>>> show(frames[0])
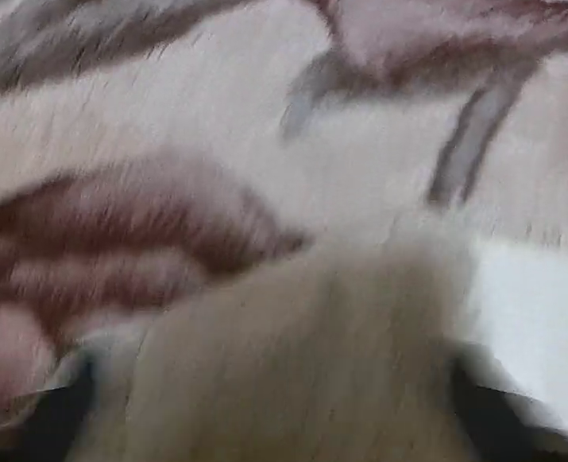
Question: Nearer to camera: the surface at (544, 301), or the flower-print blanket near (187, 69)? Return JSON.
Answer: {"value": "surface at (544, 301)"}

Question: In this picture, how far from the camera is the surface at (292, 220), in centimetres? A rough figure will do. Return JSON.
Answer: {"value_cm": 21}

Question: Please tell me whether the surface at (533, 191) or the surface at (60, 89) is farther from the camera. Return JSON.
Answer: {"value": "surface at (60, 89)"}

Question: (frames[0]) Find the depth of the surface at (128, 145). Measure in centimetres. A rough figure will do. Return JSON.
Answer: {"value_cm": 22}

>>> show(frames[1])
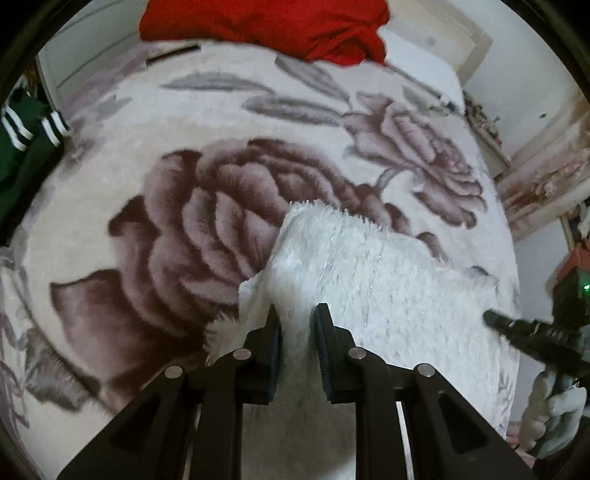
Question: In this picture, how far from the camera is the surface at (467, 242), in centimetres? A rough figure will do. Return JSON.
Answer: {"value_cm": 37}

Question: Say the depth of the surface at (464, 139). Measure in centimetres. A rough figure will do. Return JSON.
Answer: {"value_cm": 59}

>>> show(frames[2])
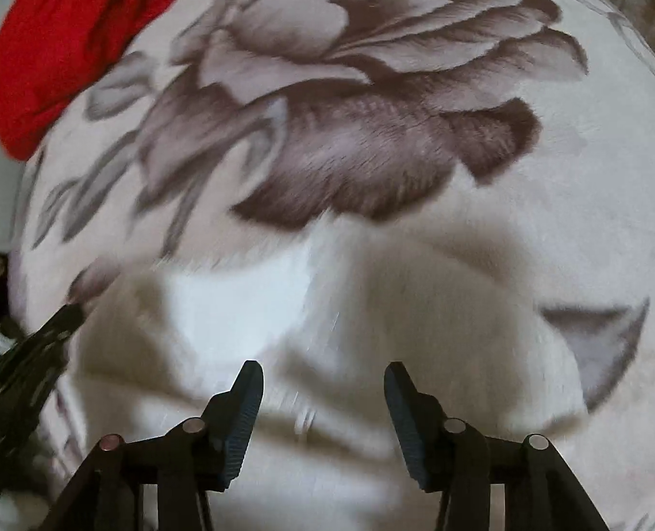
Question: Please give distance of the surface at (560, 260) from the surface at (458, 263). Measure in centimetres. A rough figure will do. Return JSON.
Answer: {"value_cm": 6}

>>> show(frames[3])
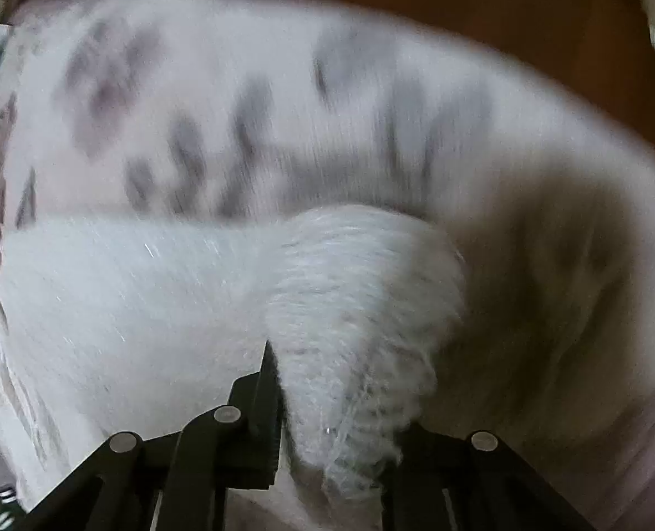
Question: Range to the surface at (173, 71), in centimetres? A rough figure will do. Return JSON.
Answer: {"value_cm": 17}

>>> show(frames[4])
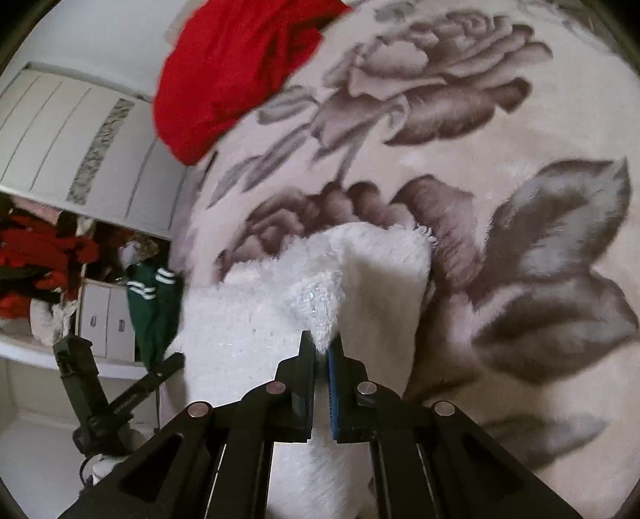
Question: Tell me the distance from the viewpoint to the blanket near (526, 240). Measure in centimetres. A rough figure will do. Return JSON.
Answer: {"value_cm": 14}

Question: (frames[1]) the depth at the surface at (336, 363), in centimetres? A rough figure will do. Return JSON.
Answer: {"value_cm": 8}

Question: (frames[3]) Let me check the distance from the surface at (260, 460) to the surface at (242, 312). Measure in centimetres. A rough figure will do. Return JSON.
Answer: {"value_cm": 7}

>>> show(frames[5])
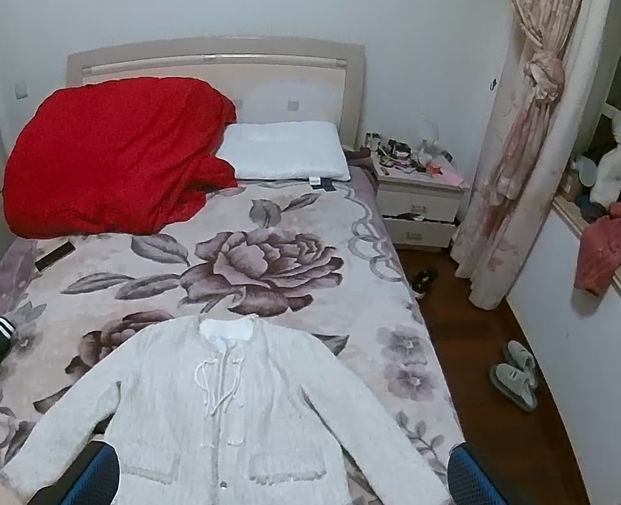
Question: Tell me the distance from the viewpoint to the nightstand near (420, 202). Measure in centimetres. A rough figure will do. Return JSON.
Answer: {"value_cm": 184}

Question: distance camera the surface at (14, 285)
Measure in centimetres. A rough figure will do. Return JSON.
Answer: {"value_cm": 99}

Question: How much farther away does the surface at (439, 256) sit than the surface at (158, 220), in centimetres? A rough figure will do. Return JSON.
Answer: {"value_cm": 79}

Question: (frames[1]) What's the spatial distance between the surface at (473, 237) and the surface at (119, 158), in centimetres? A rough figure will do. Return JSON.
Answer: {"value_cm": 65}

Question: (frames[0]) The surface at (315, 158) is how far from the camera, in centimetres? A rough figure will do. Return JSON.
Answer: {"value_cm": 21}

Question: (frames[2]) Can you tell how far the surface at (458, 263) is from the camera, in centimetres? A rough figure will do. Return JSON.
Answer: {"value_cm": 15}

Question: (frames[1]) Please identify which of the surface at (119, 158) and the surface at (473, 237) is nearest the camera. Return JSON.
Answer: {"value": "surface at (119, 158)"}

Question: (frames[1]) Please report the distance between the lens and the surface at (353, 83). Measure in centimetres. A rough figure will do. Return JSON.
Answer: {"value_cm": 46}

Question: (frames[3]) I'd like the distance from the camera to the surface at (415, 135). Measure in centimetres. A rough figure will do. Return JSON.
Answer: {"value_cm": 12}

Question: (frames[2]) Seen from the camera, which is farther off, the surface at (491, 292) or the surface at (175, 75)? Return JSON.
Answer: {"value": "surface at (175, 75)"}

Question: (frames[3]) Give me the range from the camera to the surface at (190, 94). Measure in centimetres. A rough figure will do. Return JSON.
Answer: {"value_cm": 17}

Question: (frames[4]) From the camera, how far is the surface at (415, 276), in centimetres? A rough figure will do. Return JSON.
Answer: {"value_cm": 18}

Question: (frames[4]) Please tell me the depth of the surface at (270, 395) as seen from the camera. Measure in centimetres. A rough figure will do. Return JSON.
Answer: {"value_cm": 7}

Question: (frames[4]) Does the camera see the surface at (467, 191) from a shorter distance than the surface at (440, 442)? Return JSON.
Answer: {"value": false}

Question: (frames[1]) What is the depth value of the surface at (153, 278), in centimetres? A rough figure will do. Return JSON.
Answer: {"value_cm": 19}

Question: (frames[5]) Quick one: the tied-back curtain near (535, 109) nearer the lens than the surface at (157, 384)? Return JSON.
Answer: {"value": false}

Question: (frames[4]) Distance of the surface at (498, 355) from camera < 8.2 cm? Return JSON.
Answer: {"value": false}

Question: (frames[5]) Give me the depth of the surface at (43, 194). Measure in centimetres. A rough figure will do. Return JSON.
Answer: {"value_cm": 117}

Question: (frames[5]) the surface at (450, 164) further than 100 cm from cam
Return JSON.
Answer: {"value": true}

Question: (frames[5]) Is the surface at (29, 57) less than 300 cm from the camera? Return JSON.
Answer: {"value": true}

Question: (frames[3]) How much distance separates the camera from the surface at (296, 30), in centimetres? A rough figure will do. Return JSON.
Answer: {"value_cm": 14}

